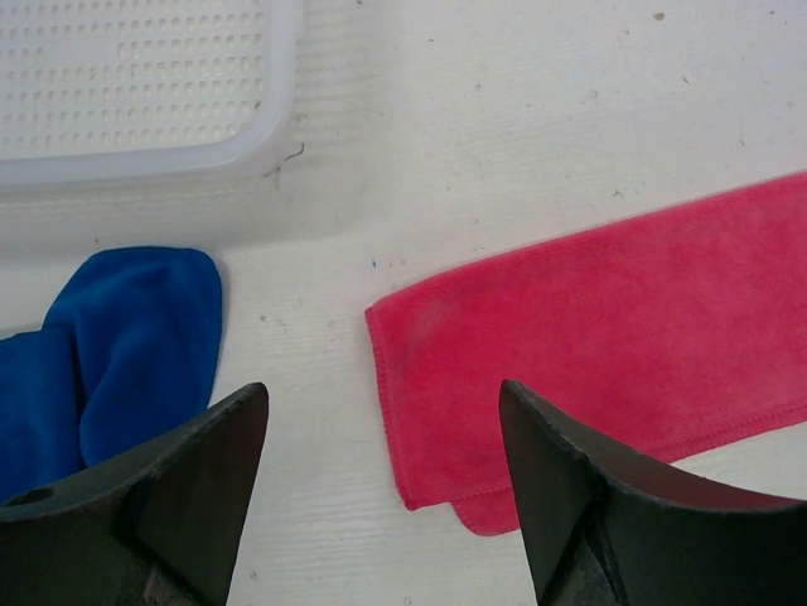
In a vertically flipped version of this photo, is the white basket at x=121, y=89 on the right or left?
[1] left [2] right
[1] left
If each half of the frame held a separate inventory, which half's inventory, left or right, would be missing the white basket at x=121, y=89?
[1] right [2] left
[1] right
